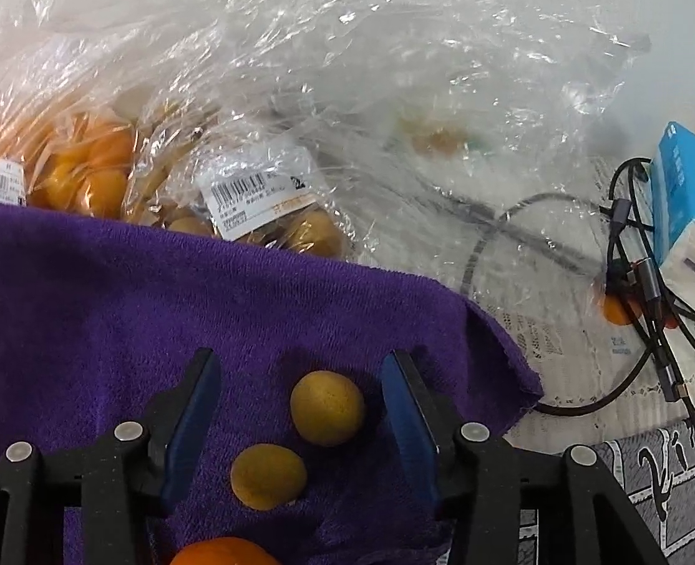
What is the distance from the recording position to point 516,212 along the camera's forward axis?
7.58 inches

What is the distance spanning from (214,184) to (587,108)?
0.653 ft

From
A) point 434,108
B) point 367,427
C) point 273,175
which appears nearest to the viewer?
point 367,427

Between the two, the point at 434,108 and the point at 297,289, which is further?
the point at 434,108

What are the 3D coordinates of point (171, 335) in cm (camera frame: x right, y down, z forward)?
(-7.5, 2.4, 15.3)

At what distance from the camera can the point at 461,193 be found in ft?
0.636

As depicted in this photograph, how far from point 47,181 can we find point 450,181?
0.229m

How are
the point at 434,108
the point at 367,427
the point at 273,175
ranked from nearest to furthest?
1. the point at 367,427
2. the point at 273,175
3. the point at 434,108

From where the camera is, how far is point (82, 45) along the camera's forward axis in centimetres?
16.2

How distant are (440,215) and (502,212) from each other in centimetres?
3.9

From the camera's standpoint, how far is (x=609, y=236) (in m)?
0.204

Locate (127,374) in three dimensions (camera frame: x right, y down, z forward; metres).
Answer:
(-0.092, 0.041, 0.141)

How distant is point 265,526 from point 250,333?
0.256 ft

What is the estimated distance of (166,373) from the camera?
14.4cm

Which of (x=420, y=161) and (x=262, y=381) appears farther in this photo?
(x=420, y=161)

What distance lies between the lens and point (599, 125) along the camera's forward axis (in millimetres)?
246

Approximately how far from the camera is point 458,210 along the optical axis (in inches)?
7.45

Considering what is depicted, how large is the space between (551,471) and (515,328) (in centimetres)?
10.3

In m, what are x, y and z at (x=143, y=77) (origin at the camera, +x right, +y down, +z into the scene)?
(-0.117, -0.121, 0.180)

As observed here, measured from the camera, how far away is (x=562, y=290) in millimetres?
179

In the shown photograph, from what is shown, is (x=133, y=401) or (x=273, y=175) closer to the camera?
(x=133, y=401)

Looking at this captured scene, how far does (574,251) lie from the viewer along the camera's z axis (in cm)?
18.8
